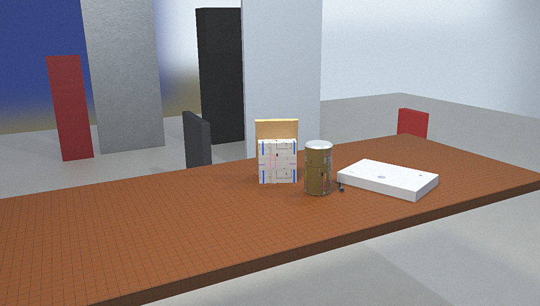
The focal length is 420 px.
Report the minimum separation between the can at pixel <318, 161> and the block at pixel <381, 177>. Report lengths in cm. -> 5.3
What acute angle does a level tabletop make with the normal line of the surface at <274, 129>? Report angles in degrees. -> 15
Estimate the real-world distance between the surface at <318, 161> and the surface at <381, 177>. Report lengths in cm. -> 18.9
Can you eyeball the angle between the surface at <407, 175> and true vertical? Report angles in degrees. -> 90
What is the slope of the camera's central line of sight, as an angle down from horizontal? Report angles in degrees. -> 17
